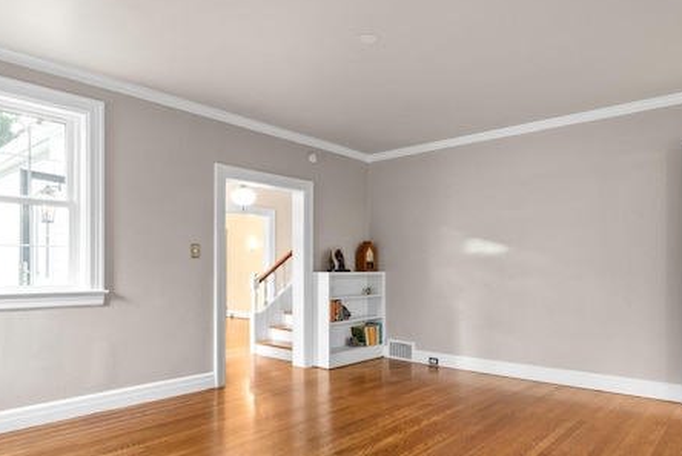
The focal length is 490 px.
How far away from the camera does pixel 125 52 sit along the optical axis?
3.69 metres

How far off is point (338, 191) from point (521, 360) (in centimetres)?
297

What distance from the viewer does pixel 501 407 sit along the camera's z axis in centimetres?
398

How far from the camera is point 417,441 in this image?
3242 millimetres

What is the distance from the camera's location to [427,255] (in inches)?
234

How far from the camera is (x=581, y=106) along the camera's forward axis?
4.56 meters

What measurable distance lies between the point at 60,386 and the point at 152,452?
1.18m

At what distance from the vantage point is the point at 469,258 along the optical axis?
5.55 metres

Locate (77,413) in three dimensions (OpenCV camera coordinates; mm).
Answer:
(-2051, 1463, 3891)

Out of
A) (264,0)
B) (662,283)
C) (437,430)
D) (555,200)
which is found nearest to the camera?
(264,0)

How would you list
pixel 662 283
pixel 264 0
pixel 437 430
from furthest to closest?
pixel 662 283 → pixel 437 430 → pixel 264 0

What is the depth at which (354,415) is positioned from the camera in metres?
3.84

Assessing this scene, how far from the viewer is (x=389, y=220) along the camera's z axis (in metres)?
6.39

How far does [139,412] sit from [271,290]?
3.37 metres

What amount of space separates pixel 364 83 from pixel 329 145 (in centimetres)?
203

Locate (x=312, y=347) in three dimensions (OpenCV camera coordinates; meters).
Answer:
(-0.33, 1.44, 5.81)

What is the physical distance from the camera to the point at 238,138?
5197mm

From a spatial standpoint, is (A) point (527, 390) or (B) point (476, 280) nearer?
(A) point (527, 390)

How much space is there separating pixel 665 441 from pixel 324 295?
142 inches

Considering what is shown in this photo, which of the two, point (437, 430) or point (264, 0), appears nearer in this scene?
point (264, 0)

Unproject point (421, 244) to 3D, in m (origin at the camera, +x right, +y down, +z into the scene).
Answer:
(1.02, 0.22, 6.02)

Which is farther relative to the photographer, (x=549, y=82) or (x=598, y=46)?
(x=549, y=82)

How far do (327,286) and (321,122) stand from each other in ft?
6.10
